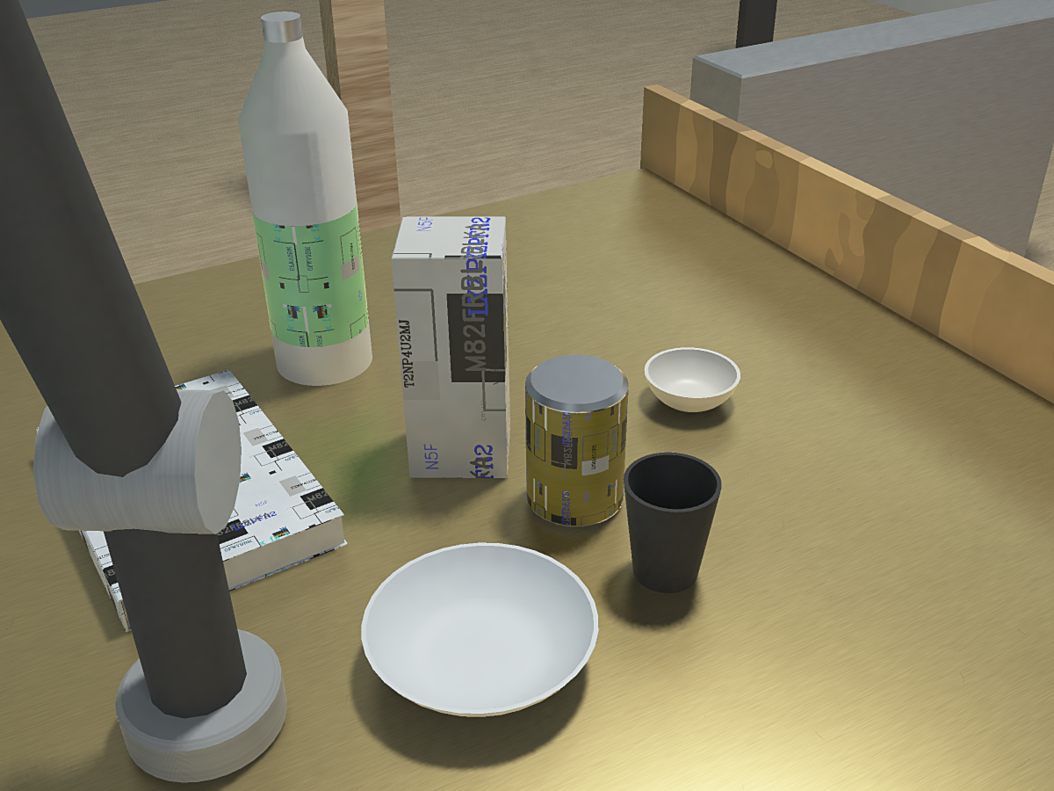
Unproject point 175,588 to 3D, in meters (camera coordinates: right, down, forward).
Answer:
(-0.184, 0.101, 0.581)

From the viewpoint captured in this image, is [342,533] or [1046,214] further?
[1046,214]

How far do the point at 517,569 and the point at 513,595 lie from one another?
0.017 metres

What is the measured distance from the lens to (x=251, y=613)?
2.469ft

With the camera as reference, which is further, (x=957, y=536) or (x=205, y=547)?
(x=957, y=536)

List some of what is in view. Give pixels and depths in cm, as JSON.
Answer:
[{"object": "cup", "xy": [669, 532], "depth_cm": 72.5}, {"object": "can", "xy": [575, 439], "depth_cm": 77.6}]

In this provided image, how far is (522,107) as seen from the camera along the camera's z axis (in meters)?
3.602

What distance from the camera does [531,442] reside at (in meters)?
0.801

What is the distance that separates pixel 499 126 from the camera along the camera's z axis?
345.8cm

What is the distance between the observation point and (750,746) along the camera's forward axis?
65.5cm

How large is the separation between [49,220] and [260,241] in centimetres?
51.9

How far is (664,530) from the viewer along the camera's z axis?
725 millimetres

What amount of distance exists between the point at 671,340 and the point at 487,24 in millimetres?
3707

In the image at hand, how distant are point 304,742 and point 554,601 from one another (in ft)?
0.598

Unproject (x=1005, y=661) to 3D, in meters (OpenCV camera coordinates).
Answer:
(0.306, 0.170, 0.709)

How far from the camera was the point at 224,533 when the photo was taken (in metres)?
0.778

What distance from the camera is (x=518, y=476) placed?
0.877 metres

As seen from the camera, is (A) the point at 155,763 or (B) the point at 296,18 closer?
(A) the point at 155,763
